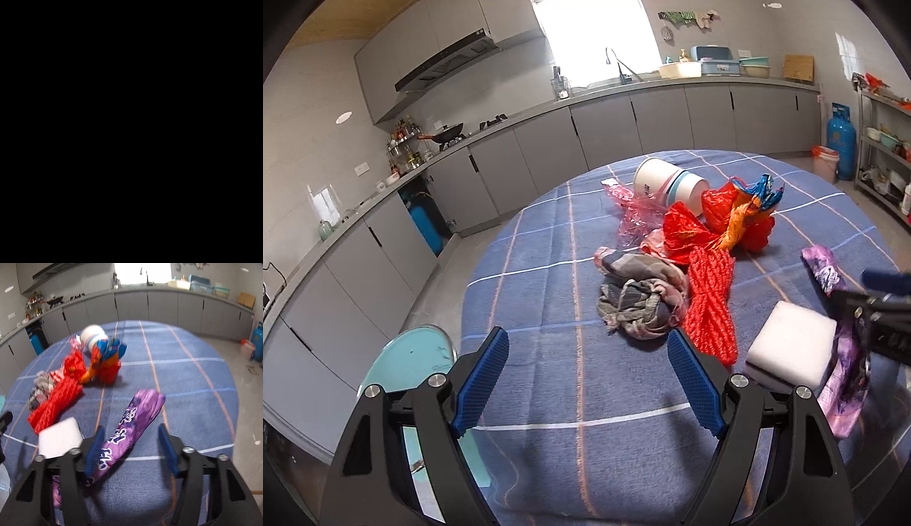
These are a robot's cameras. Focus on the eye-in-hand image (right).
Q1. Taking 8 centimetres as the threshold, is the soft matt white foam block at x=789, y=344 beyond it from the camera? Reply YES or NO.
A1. YES

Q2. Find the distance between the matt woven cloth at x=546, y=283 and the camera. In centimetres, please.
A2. 26.6

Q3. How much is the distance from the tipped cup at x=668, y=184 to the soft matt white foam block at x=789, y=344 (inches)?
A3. 9.1

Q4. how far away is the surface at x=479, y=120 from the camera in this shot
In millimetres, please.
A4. 1926

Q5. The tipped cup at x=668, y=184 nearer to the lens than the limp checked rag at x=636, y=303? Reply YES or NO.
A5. NO

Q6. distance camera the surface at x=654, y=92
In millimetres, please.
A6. 1416

